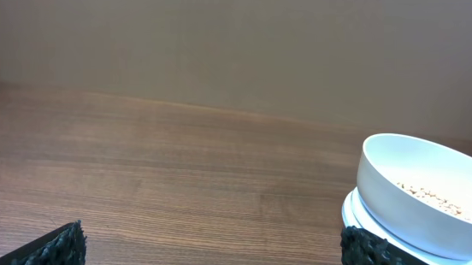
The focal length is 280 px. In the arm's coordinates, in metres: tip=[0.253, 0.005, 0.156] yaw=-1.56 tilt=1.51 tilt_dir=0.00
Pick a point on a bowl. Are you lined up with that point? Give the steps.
Bowl: at (406, 159)
Spot straight below the gripper: below the picture
Gap right in the picture ~ 0.266 m
Gap up in the picture ~ 0.247 m
Picture right, in the arm's axes = (cos(yaw), sin(yaw)) = (cos(-1.56), sin(-1.56)) = (0.011, -1.000)
Picture up, in the arm's axes = (-sin(yaw), cos(yaw)) = (1.000, 0.011)
Move = gap right * picture right + gap up * picture up = 0.266 * (0.011, -1.000) + 0.247 * (1.000, 0.011) = (0.250, -0.263) m
New position = tip + move = (0.253, 0.005) + (0.250, -0.263) = (0.503, -0.258) m
Length of the move = sqrt(0.250**2 + (-0.263)**2) = 0.363 m
Lined up (within 0.02 m)? 0.363 >= 0.02, so no
